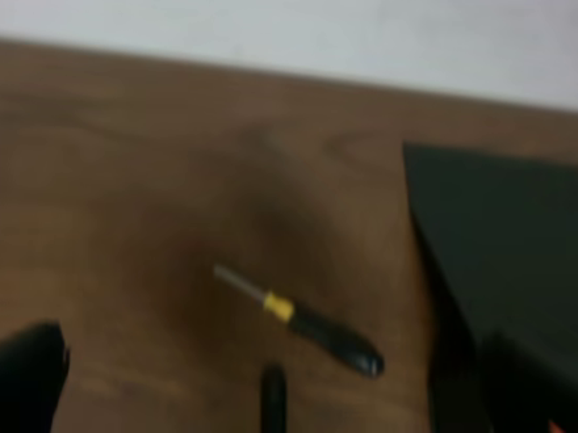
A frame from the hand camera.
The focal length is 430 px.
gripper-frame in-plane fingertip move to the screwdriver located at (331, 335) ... 1.7in to the right; 6.4in down
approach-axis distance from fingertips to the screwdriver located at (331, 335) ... 6.8in
